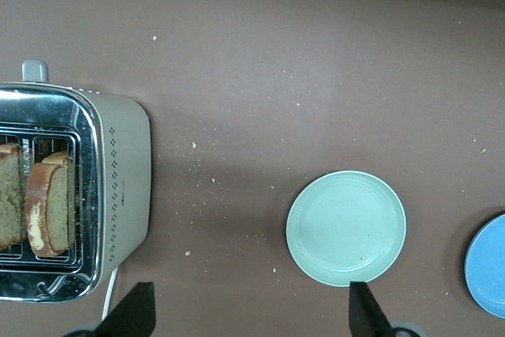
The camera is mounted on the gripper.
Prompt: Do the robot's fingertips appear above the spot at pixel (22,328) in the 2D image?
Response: Yes

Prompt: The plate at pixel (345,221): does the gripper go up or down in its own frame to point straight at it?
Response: Down

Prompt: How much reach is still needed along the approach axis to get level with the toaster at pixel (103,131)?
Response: Around 20.8 centimetres

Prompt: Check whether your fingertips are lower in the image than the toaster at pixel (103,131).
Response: Yes

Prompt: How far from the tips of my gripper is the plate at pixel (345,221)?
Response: Around 41.7 centimetres

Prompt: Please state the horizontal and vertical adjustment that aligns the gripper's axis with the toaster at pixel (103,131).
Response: 18.1 centimetres to the left and 8.1 centimetres up

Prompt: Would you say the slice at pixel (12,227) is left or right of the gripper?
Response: Left

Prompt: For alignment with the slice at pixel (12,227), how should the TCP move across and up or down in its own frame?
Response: 26.8 centimetres to the left and 2.1 centimetres down

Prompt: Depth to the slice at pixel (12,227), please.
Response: Around 34.6 centimetres

